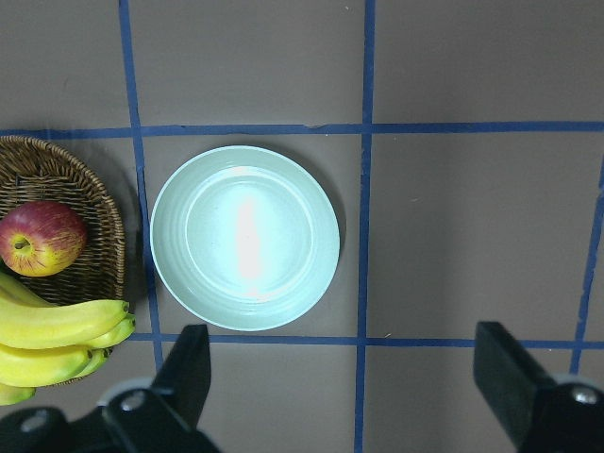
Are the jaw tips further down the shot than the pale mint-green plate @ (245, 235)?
yes
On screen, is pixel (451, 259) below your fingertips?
no
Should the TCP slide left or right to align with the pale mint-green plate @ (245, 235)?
left
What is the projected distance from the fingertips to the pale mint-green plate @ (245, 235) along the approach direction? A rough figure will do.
approx. 12 inches
